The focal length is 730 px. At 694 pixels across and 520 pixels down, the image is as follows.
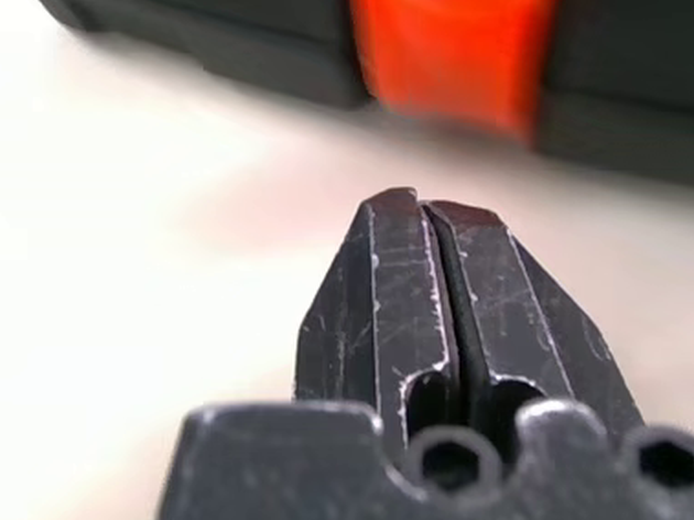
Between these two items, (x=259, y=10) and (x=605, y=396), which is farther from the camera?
(x=259, y=10)

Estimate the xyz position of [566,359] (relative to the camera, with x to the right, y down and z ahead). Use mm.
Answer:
(20, 9, 65)

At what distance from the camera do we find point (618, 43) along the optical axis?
0.347ft

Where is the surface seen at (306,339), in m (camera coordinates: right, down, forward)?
(-0.004, 0.008, 0.073)

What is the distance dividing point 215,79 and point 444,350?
12.5 centimetres

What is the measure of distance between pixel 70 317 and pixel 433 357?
0.346 feet

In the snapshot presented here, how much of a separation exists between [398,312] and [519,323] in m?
0.011

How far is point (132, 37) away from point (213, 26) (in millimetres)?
53

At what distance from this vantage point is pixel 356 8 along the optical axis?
11.9 cm

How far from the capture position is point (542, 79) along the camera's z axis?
4.62 inches

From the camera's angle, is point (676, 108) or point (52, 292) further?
point (52, 292)

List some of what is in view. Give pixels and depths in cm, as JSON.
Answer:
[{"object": "latch", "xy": [453, 28], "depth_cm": 11.0}]

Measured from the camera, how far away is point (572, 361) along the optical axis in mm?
65

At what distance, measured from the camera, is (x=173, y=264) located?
15.1 cm

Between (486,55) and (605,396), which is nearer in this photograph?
(605,396)

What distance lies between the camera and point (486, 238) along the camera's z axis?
77mm

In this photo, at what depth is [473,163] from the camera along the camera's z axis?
14.8 centimetres

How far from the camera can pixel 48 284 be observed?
152 millimetres
